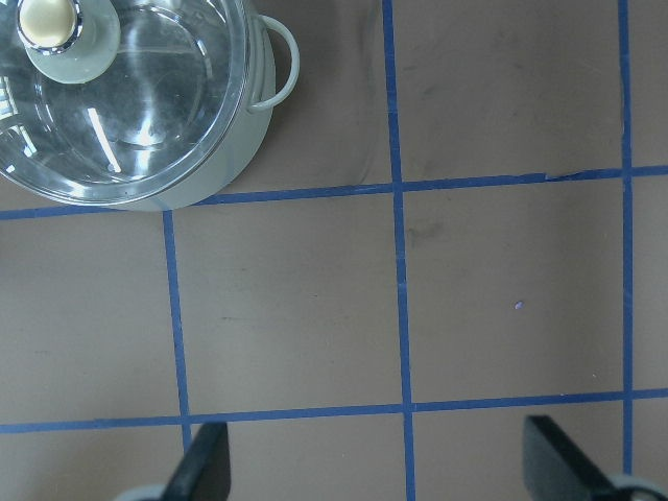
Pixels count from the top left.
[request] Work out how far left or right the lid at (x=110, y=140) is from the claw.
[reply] left 0.213 m
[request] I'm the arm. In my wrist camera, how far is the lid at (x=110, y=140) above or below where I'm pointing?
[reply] up 0.130 m
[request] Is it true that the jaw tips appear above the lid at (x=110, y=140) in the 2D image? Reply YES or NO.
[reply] NO
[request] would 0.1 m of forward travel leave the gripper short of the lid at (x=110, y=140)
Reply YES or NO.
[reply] YES
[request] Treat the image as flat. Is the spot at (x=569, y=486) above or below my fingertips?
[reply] below
